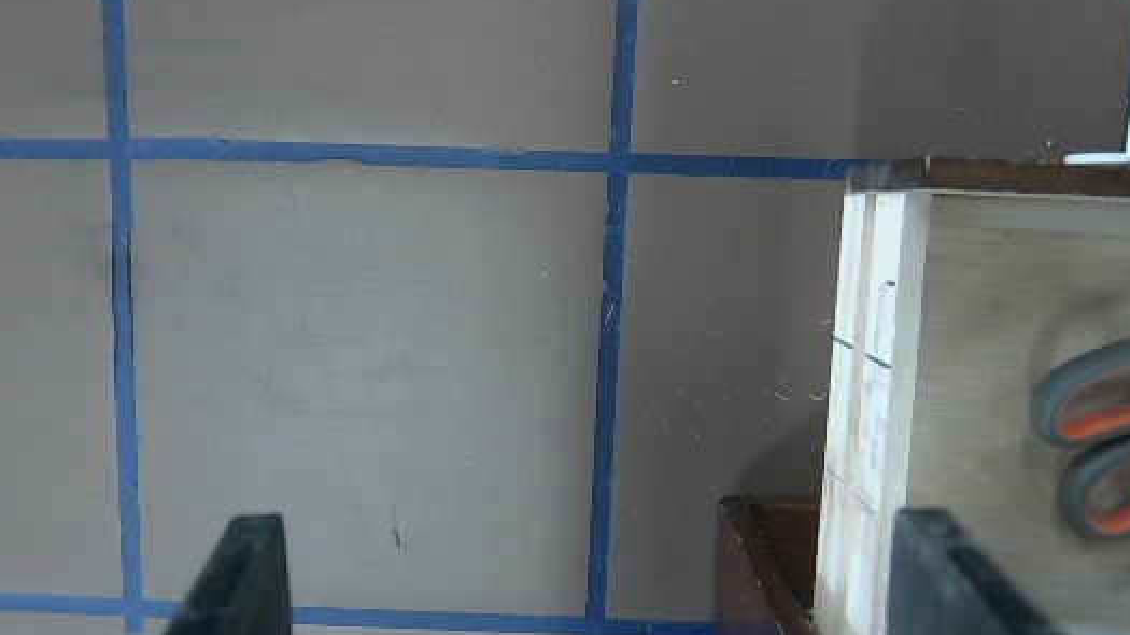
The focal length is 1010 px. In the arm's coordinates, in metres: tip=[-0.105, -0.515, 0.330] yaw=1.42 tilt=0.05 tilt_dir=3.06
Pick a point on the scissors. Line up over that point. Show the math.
Scissors: pixel (1113, 399)
Going straight down, the gripper lands at: (558, 252)
Gap right in the picture ≈ 0.200 m
Gap up in the picture ≈ -0.040 m
Picture right, in the arm's axes = (cos(yaw), sin(yaw)) = (cos(1.42), sin(1.42)) = (0.150, 0.989)
Picture up, in the arm's axes = (-sin(yaw), cos(yaw)) = (-0.989, 0.150)
Move = gap right × picture right + gap up × picture up = 0.200 × (0.150, 0.989) + (-0.040) × (-0.989, 0.150) = (0.070, 0.192) m
New position = tip + move = (-0.105, -0.515) + (0.070, 0.192) = (-0.035, -0.323) m
Distance to move = √(0.070² + 0.192²) = 0.204 m
Lined up before moving (within 0.02 m)? 0.204 ≥ 0.02, so no
